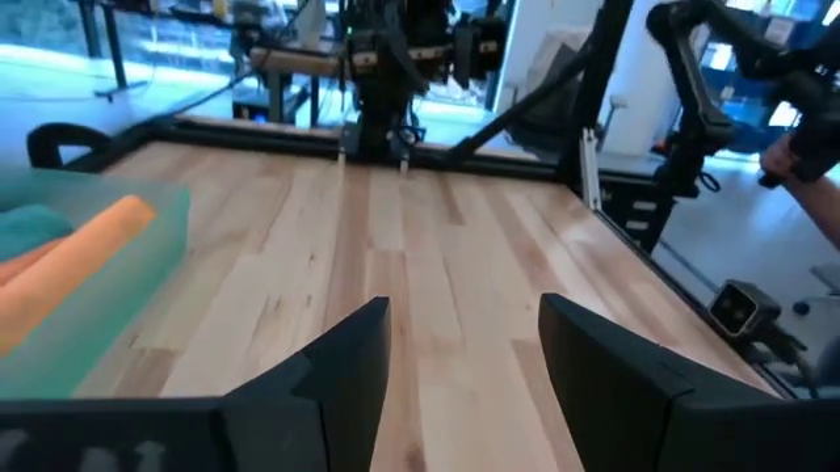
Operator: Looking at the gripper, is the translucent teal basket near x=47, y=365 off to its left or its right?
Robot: left
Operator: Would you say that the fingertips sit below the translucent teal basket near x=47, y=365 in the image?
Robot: no
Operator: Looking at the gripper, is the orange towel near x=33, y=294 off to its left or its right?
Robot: left
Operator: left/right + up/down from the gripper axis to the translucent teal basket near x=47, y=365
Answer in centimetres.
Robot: left: 22.5 centimetres / down: 9.3 centimetres
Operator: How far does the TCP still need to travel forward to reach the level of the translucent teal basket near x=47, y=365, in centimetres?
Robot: approx. 10.3 centimetres
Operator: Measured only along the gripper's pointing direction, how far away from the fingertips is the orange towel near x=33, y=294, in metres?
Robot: approx. 0.158 metres
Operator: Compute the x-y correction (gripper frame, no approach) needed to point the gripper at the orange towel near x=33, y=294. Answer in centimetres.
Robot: left: 27.5 centimetres / down: 7.6 centimetres
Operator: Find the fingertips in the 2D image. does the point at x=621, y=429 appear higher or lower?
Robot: lower
